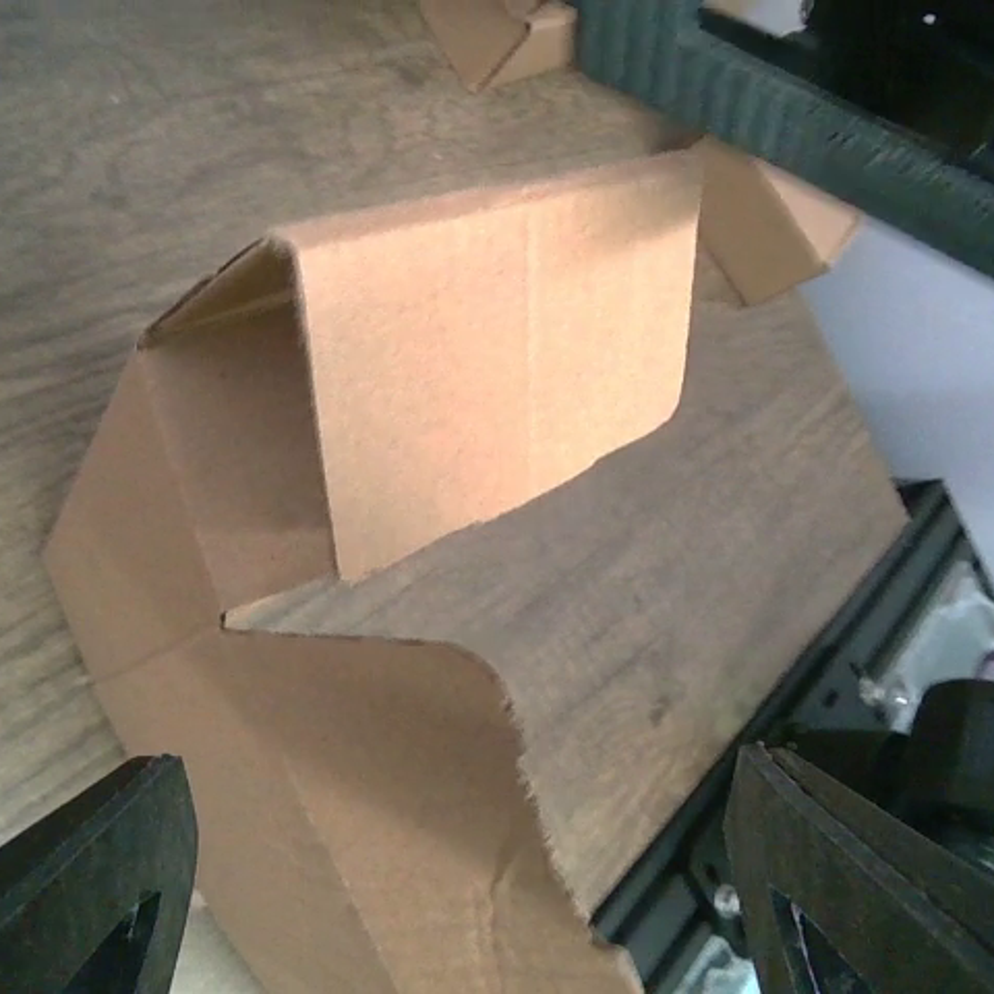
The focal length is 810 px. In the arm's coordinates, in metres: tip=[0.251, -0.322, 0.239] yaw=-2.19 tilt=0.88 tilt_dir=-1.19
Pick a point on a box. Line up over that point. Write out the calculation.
Box: pixel (437, 723)
Spot straight below the gripper: (104, 759)
Offset right in the picture ≈ 0.006 m
Offset up in the picture ≈ 0.009 m
Picture right, in the arm's axes = (cos(yaw), sin(yaw)) = (cos(-2.19), sin(-2.19)) = (-0.580, -0.814)
Picture up, in the arm's axes = (-sin(yaw), cos(yaw)) = (0.814, -0.580)
Move = offset right × picture right + offset up × picture up = 0.006 × (-0.580, -0.814) + 0.009 × (0.814, -0.580) = (0.004, -0.010) m
Target = tip + move = (0.251, -0.322) + (0.004, -0.010) = (0.255, -0.332) m
Distance to move = √(0.004² + (-0.010)²) = 0.011 m
Already lined up (within 0.02 m)? 0.011 < 0.02, so yes
